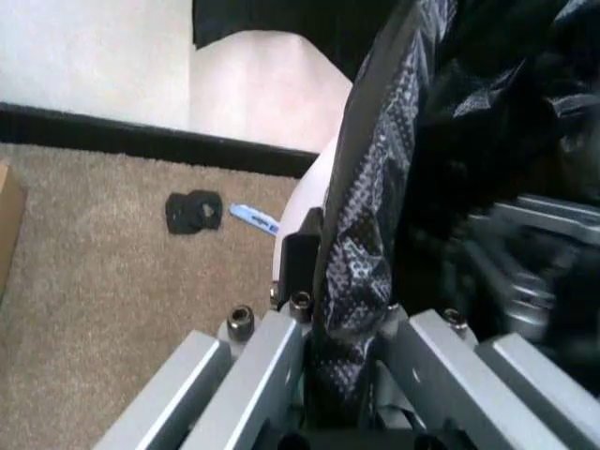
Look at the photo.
sensor-to-garbage bag at pixel x=362, y=235 distance ... 8.4 cm
estimated 3D distance, the garbage bag at pixel x=362, y=235 to the spot at pixel x=236, y=197 ... 48.2 cm
estimated 3D distance, the spot at pixel x=56, y=432 to the spot at pixel x=81, y=268 ... 14.9 cm
the spot at pixel x=91, y=199 to the spot at pixel x=324, y=26 dist ... 38.5 cm
the spot at pixel x=81, y=268 distance from viewpoint ... 39.7 cm
depth at the spot at pixel x=266, y=76 ... 47.2 cm
nearer of the spot at pixel x=56, y=432 and the spot at pixel x=91, y=199 ... The spot at pixel x=56, y=432
Euclidean the spot at pixel x=266, y=76–the spot at pixel x=301, y=48 ... 6.2 cm
